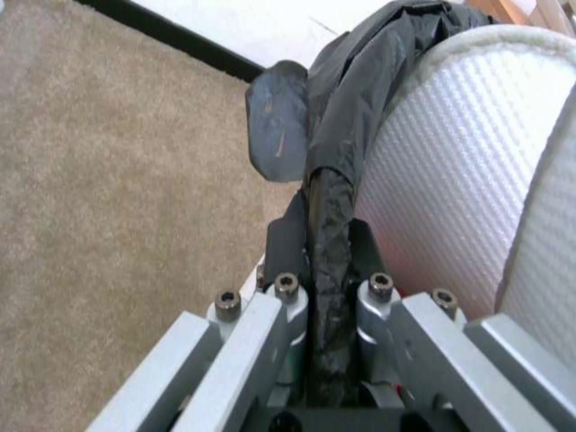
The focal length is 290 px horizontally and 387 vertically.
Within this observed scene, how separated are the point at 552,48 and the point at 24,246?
609 millimetres

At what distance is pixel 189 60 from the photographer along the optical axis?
0.762m

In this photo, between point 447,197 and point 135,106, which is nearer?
point 447,197

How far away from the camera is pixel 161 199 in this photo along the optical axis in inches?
22.55

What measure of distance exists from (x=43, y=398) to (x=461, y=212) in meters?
0.513

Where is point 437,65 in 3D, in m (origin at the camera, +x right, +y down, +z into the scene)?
(0.064, -0.048, 0.122)

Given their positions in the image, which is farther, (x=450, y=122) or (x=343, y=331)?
(x=450, y=122)

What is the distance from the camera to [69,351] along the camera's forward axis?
16.42 inches

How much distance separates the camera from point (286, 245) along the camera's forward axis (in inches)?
4.18

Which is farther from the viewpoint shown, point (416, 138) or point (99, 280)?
point (99, 280)

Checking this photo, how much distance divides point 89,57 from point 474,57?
0.751 metres

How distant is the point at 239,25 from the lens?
28.55 inches

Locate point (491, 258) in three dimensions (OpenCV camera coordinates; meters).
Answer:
(0.101, 0.016, 0.142)

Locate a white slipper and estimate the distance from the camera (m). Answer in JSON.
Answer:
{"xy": [456, 180], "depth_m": 0.137}

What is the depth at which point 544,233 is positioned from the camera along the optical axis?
0.402 feet

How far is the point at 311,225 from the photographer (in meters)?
0.103

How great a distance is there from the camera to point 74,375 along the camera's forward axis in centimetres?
40.9

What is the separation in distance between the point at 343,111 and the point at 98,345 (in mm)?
480
